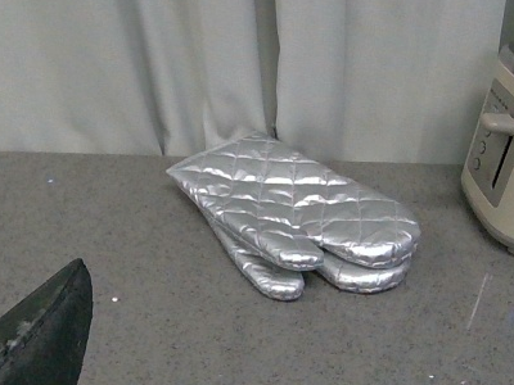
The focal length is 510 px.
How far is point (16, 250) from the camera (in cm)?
52.3
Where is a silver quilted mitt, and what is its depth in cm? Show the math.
Location: (282, 213)
Opposite edges: (172, 167), (397, 282)
Size in the image = √((397 - 172)² + (282 - 167)²) = 253 px
Real size ≈ 28.0 cm
Depth = focal length · real size / size in the image = 510 · 28.0 / 253 = 56.4 cm
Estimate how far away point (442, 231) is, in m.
0.573
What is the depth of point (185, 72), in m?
0.643
